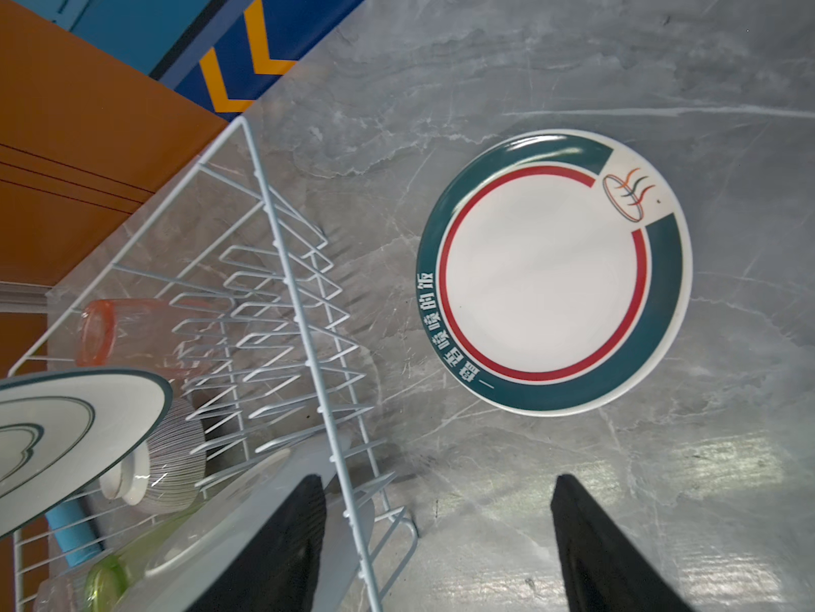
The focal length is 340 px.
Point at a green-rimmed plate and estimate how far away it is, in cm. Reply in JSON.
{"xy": [551, 273], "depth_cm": 24.2}
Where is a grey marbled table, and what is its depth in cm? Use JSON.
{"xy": [760, 371], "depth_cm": 19.4}
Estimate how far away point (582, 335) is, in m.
0.226
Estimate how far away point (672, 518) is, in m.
0.206
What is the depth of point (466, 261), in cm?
26.8
